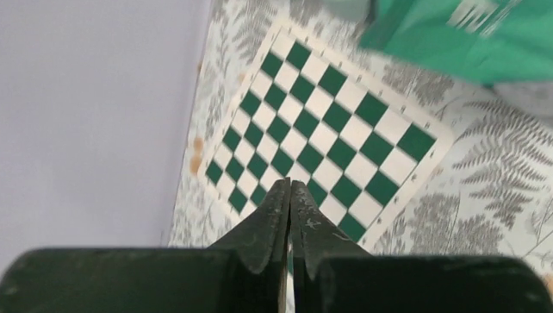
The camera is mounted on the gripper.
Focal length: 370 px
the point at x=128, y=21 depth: 59.5 cm
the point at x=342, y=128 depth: 51.3 cm
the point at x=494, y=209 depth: 39.7 cm
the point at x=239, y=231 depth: 9.3 cm
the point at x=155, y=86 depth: 66.3 cm
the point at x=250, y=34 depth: 62.0 cm
